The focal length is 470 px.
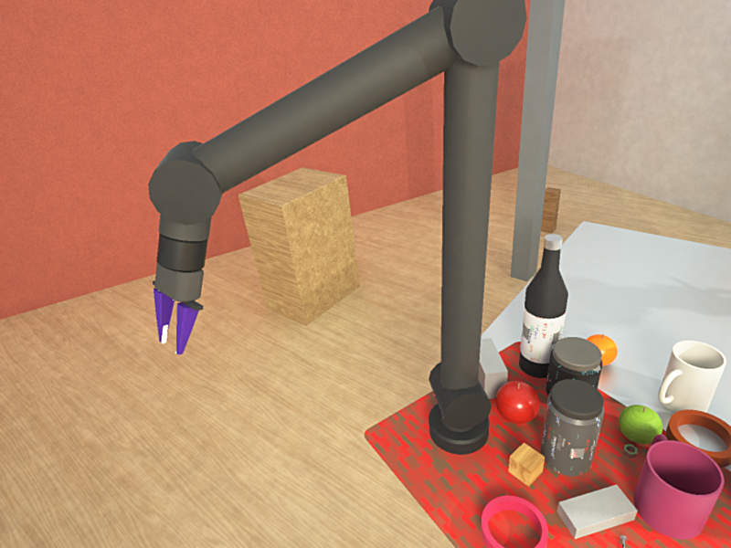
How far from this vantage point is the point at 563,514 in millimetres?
692

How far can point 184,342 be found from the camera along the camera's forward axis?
0.646 m

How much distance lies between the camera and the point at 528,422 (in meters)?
0.857

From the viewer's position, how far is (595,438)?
0.715m

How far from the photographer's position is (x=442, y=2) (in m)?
0.504

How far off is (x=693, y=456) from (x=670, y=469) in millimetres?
49

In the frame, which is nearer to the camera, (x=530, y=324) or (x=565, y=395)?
(x=565, y=395)

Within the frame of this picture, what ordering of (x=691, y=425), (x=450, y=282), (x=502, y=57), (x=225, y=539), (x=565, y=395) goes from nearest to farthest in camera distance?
(x=502, y=57) → (x=450, y=282) → (x=565, y=395) → (x=691, y=425) → (x=225, y=539)

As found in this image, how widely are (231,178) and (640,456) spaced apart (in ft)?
2.559

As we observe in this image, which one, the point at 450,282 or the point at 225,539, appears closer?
the point at 450,282

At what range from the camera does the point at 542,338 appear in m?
0.897

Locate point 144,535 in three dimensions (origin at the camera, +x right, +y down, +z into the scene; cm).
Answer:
(-77.4, 91.8, 163.2)

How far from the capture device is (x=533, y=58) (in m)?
2.172

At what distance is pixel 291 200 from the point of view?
2.269 m

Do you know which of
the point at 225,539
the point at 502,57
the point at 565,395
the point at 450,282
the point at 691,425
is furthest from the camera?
the point at 225,539

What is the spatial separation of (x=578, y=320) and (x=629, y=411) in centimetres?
33.4

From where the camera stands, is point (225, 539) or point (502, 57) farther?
point (225, 539)

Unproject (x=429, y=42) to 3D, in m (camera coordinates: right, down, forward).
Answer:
(0.069, -0.248, 0.498)

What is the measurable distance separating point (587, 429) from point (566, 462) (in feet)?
0.267

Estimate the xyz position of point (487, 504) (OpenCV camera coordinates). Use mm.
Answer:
(185, 350, 706)

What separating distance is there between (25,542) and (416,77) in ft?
6.775

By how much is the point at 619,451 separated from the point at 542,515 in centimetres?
20.6

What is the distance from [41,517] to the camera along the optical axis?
68.22 inches
